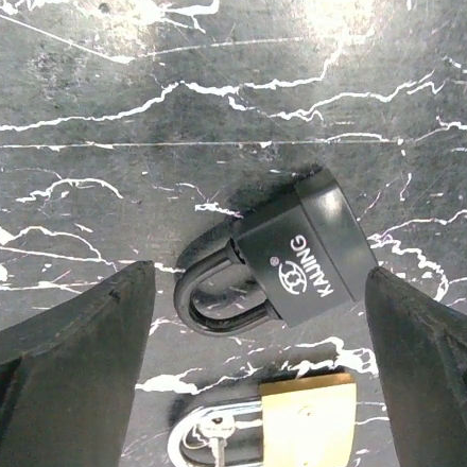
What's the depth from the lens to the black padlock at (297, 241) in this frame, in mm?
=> 181 millimeters
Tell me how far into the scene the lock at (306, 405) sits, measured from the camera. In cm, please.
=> 23.6 centimeters
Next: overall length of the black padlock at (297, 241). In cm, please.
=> 8.8 centimeters
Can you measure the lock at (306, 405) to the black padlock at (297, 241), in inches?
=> 4.1 inches
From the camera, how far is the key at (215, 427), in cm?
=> 24.6 centimeters
